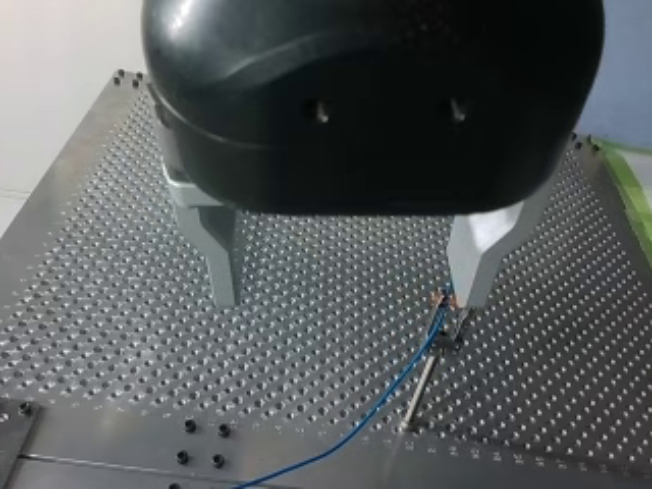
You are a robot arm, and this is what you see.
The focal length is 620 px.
- Find the distance between the post at 420,388 and the point at 404,365.
1: 90 mm
2: 63 mm
3: 44 mm
- 1
- Can you tell how far the post at 420,388 is from the camera?
1: 540 mm
2: 148 mm
3: 228 mm
4: 351 mm
- 1
- Depth reading at the point at 1,304?
1: 612 mm
2: 1267 mm
- 1
